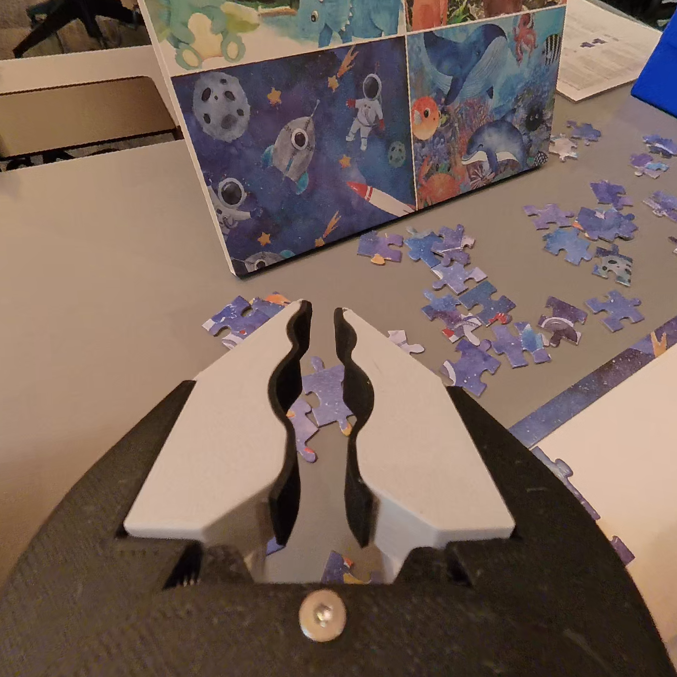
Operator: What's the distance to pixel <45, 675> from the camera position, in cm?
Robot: About 4.6cm
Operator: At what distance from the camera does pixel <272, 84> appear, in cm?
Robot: About 22.4cm
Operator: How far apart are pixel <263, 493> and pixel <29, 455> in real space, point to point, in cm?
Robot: About 18.4cm
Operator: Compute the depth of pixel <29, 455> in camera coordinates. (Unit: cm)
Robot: About 18.7cm
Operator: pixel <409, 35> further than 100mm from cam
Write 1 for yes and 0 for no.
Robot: 1
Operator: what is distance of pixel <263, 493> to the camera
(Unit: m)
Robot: About 0.068m
